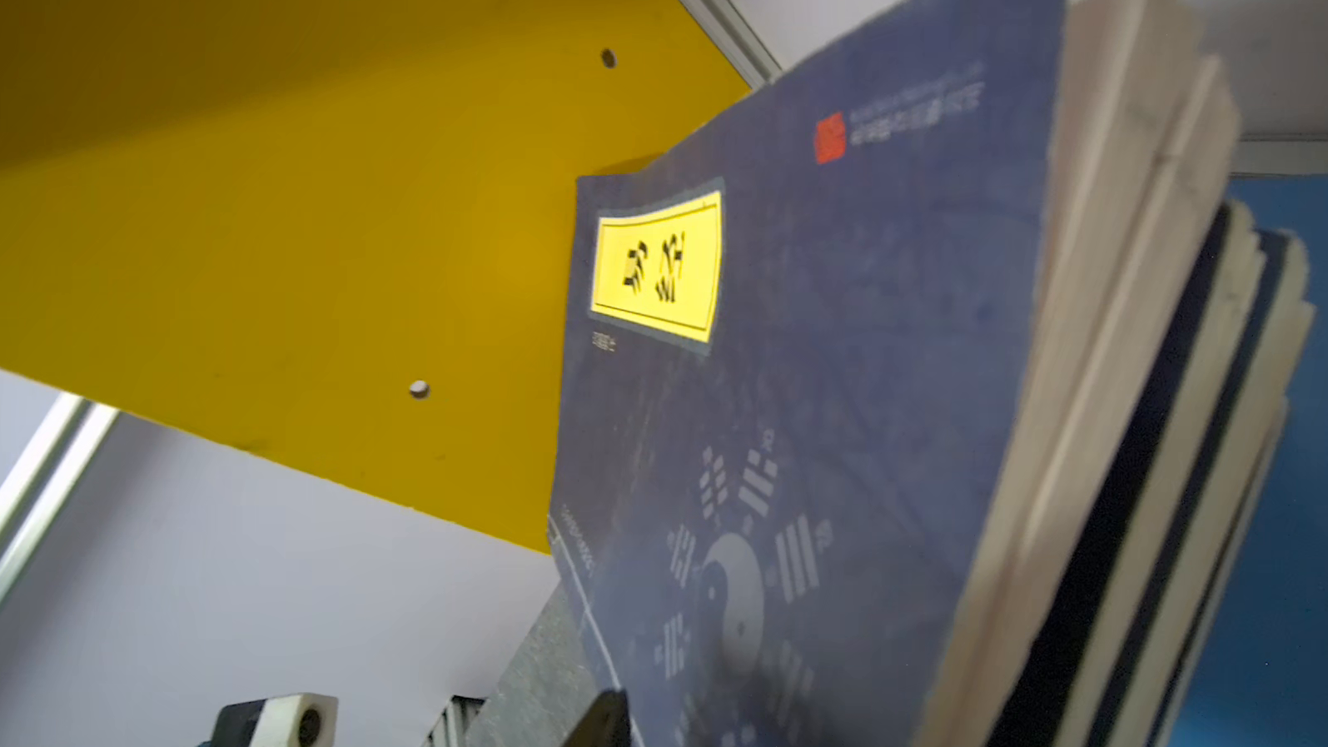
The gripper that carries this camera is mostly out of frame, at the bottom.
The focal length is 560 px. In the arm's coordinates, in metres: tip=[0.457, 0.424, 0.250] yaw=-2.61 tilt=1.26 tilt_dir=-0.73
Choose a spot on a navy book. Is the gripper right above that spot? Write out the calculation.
Navy book: pixel (808, 271)
Where the gripper would land: (740, 720)
Gap right in the picture ≈ 0.044 m
Gap up in the picture ≈ 0.043 m
Picture right, in the arm's axes = (cos(yaw), sin(yaw)) = (cos(-2.61), sin(-2.61)) = (-0.862, -0.507)
Picture up, in the arm's axes = (-sin(yaw), cos(yaw)) = (0.507, -0.862)
Move = gap right * picture right + gap up * picture up = 0.044 * (-0.862, -0.507) + 0.043 * (0.507, -0.862) = (-0.016, -0.059) m
New position = tip + move = (0.457, 0.424) + (-0.016, -0.059) = (0.441, 0.365) m
Length of the move = sqrt((-0.016)^2 + (-0.059)^2) = 0.061 m
Lined up (within 0.02 m)? 0.061 >= 0.02, so no
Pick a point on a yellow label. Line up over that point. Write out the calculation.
Yellow label: pixel (658, 254)
Where the gripper would land: (740, 720)
Gap right in the picture ≈ -0.002 m
Gap up in the picture ≈ 0.092 m
Picture right, in the arm's axes = (cos(yaw), sin(yaw)) = (cos(-2.61), sin(-2.61)) = (-0.862, -0.507)
Picture up, in the arm's axes = (-sin(yaw), cos(yaw)) = (0.507, -0.862)
Move = gap right * picture right + gap up * picture up = -0.002 * (-0.862, -0.507) + 0.092 * (0.507, -0.862) = (0.048, -0.078) m
New position = tip + move = (0.457, 0.424) + (0.048, -0.078) = (0.505, 0.346) m
Length of the move = sqrt(0.048^2 + (-0.078)^2) = 0.092 m
Lined up before the move (within 0.02 m)? 0.092 >= 0.02, so no
